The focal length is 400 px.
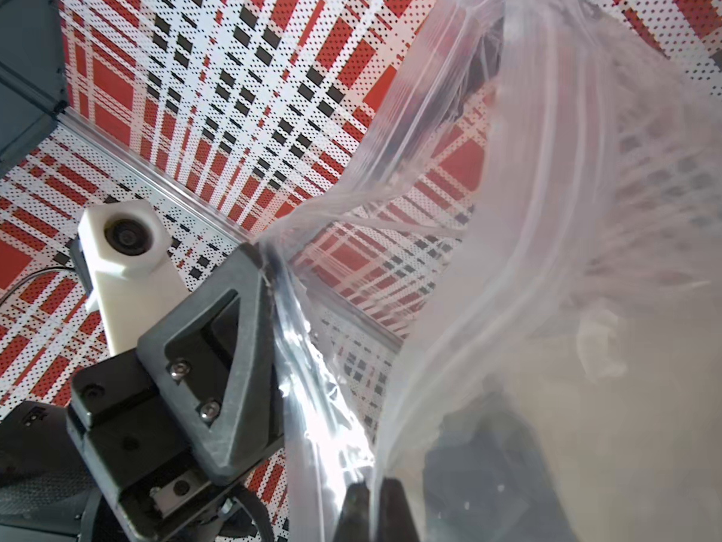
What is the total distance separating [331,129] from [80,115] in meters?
0.56

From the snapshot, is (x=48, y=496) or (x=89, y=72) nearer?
(x=48, y=496)

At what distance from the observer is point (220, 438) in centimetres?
15.9

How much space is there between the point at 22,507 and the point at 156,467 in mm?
105

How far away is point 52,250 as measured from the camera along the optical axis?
75.7 centimetres

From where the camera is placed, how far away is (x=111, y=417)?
0.545ft

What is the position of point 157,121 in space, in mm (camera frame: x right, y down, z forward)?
(-371, -253, 749)

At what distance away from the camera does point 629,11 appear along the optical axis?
0.39m

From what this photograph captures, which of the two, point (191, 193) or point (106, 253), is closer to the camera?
point (106, 253)

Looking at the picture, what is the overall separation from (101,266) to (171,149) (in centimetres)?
68.0

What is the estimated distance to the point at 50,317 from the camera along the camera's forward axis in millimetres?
728

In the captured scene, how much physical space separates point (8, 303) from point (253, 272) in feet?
2.61

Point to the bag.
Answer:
[663,244]

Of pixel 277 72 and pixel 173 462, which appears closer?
pixel 173 462

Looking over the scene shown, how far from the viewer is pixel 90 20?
0.62 meters

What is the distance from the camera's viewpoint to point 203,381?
0.563 feet

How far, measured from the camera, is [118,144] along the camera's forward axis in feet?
2.76

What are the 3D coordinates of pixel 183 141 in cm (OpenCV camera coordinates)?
(-33.0, -22.5, 76.5)
